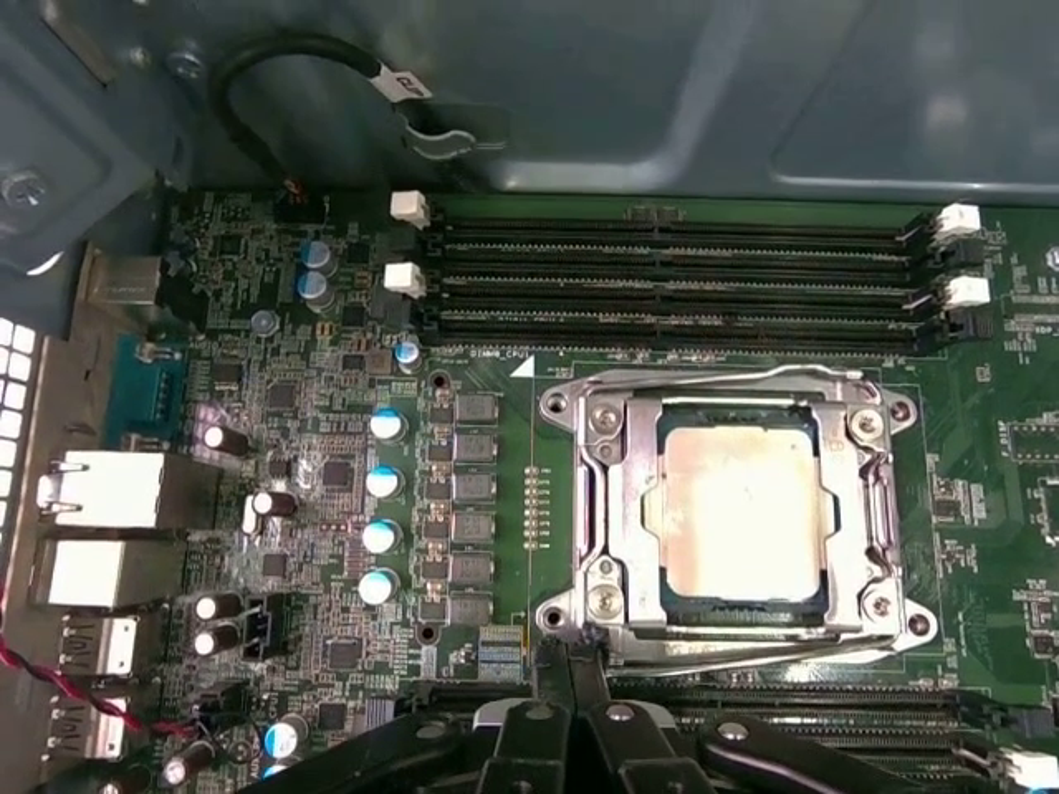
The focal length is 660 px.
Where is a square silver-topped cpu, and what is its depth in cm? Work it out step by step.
Position in the image: (740, 518)
Edges: (642, 513), (823, 513)
Apparent size = 823 - 642 = 181 px
Actual size ≈ 4.6 cm
Depth = focal length * actual size / apparent size = 660 * 4.6 / 181 = 16.8 cm
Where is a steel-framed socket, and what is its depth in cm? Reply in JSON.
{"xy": [599, 498], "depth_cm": 17.1}
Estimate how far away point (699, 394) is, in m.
0.177
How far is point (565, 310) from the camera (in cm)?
18.5
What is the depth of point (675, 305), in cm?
18.5
